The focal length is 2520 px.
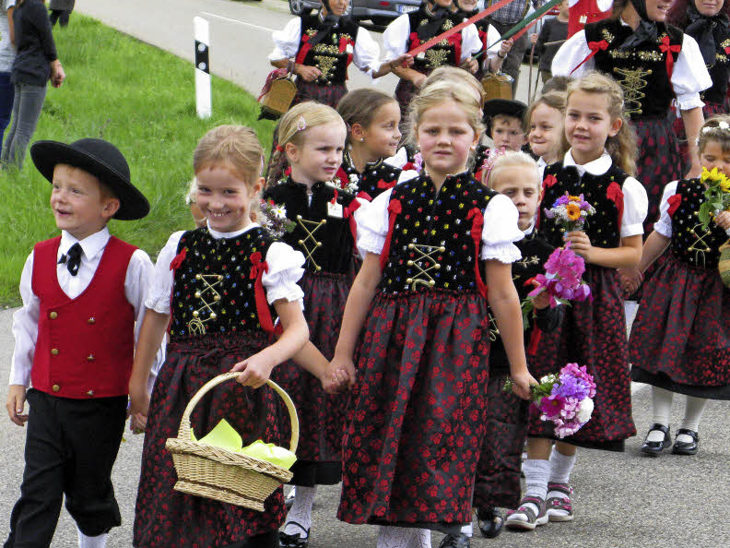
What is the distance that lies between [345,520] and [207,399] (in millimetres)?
740

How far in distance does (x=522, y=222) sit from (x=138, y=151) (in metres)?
13.6

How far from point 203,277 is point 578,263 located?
1.51m

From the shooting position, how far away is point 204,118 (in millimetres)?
26011

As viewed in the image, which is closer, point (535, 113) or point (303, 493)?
point (303, 493)

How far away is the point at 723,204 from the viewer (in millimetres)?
11915

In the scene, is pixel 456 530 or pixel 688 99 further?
pixel 688 99

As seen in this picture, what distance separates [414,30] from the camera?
20.0 meters

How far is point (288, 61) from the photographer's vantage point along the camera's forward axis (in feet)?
65.3

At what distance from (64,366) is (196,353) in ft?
1.42

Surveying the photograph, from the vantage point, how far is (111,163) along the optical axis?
7979mm

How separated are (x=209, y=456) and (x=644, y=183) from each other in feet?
25.3

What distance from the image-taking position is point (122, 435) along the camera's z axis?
829 cm

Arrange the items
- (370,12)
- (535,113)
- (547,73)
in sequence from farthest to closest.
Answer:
(370,12) → (547,73) → (535,113)

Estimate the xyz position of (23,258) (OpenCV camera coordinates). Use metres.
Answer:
(-2.36, -0.10, 17.37)

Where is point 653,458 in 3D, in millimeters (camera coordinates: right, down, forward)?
(1371, 879, 12009)

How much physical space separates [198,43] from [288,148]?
48.6ft

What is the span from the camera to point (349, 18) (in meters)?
20.0

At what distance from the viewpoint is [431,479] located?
7.95 meters

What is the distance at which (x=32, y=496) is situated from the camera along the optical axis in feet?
25.6

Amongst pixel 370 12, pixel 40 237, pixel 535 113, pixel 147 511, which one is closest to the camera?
pixel 147 511

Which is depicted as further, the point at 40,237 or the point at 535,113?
the point at 40,237

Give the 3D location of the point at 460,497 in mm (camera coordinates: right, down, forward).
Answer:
(303, 709, 8002)
